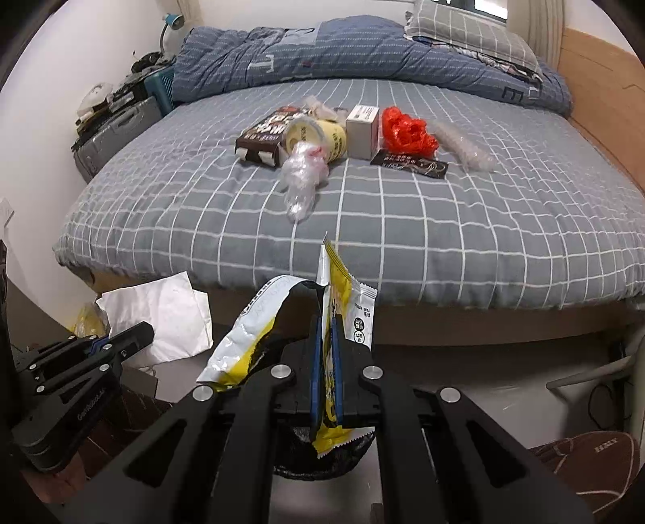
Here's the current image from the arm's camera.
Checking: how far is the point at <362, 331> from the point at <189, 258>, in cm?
About 27 centimetres
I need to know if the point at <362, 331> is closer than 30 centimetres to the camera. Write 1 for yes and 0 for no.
1
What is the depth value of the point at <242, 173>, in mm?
About 370 millimetres
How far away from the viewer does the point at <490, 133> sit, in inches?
About 18 inches
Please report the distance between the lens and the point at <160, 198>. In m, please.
About 0.36 metres
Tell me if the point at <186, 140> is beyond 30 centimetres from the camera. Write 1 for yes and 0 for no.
1
